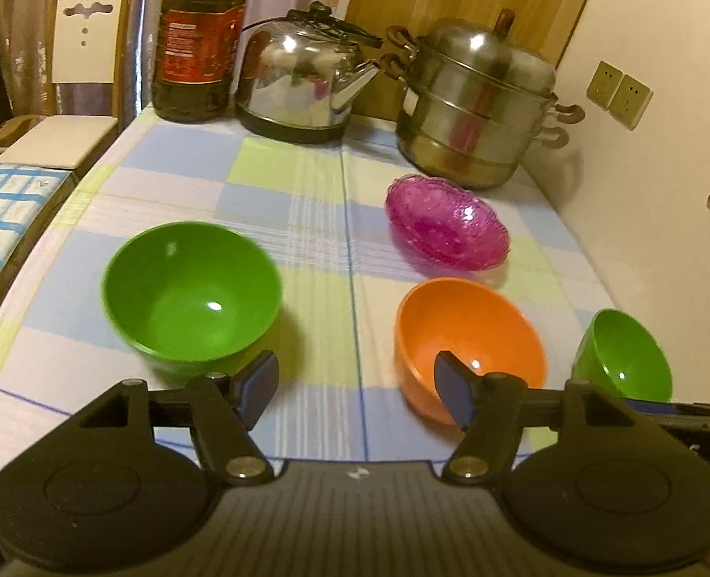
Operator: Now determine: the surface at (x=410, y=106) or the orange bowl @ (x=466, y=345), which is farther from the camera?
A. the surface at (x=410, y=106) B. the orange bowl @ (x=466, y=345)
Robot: A
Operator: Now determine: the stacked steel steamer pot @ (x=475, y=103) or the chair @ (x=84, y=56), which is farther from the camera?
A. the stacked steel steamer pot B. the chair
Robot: B
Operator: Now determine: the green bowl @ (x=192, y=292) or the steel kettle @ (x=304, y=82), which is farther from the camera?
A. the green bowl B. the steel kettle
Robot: B
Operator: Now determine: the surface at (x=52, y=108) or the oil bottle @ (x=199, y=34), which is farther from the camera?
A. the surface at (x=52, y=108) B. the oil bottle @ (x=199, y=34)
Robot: A
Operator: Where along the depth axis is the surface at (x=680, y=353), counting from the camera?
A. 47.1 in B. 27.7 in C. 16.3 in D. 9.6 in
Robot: C
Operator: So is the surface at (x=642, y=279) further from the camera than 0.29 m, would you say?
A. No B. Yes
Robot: B
